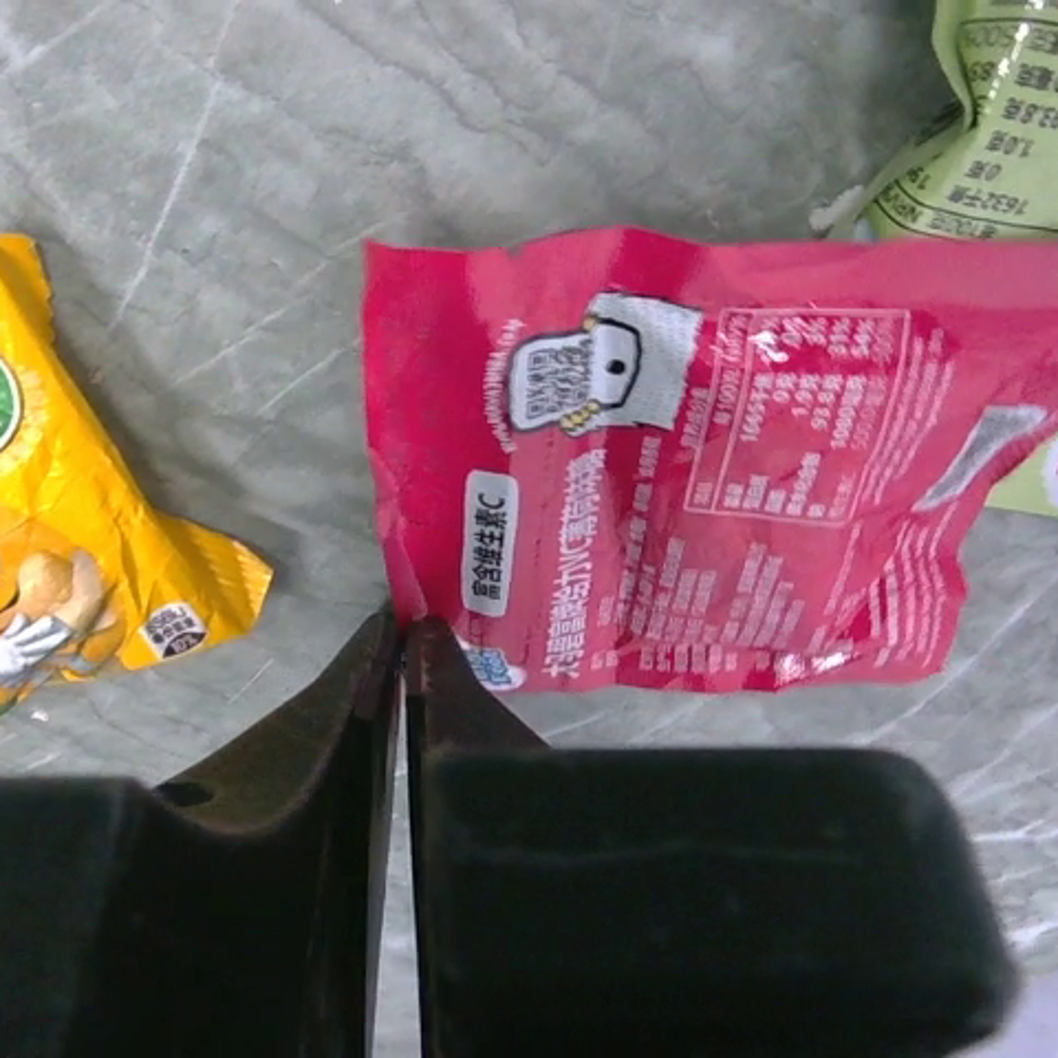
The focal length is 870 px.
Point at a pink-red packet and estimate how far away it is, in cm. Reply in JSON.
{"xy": [673, 463], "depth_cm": 12.2}
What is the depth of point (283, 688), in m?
0.156
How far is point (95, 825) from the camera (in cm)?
3.1
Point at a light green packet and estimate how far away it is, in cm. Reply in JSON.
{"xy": [1021, 159], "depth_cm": 9.9}
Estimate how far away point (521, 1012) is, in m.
0.030
